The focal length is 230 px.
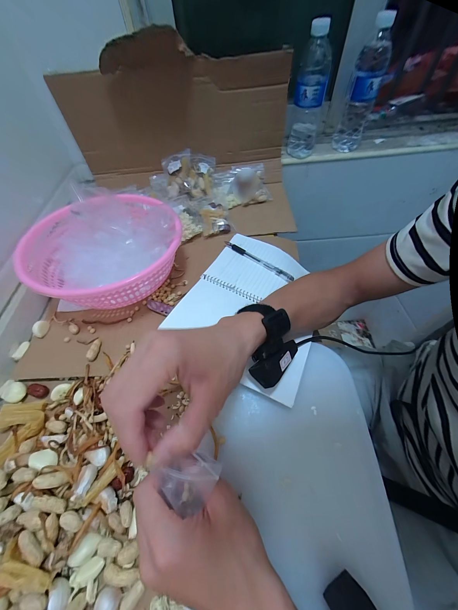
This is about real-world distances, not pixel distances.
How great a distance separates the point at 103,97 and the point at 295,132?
437 millimetres

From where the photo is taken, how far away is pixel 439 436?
1.054 feet

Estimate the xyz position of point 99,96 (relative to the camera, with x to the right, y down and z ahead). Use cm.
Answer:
(-26.6, -42.9, 47.0)

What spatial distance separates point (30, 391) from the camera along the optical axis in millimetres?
316

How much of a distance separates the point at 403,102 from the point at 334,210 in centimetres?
42.4

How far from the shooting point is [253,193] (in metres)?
0.583

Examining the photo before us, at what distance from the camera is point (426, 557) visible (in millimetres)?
356

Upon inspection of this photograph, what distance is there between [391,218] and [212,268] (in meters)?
0.662

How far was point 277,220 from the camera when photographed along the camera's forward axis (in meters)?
0.719

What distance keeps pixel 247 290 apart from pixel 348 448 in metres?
0.259

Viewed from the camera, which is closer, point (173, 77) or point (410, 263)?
point (410, 263)

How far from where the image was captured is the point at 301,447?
271mm

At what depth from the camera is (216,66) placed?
1.485ft

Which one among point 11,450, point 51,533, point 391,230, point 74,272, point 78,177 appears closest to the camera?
point 51,533

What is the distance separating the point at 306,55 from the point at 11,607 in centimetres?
89.7

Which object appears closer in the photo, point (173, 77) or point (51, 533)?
point (51, 533)

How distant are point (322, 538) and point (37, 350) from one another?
0.451m

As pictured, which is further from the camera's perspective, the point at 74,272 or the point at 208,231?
the point at 208,231

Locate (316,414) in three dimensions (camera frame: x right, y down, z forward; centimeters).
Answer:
(11.1, 13.9, 28.9)

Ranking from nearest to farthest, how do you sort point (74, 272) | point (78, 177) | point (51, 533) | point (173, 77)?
1. point (51, 533)
2. point (74, 272)
3. point (173, 77)
4. point (78, 177)

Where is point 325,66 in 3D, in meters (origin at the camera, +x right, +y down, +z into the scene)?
(0.198, -0.487, 0.467)

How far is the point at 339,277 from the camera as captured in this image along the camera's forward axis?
13.74 inches

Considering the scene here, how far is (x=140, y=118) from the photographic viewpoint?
524 mm
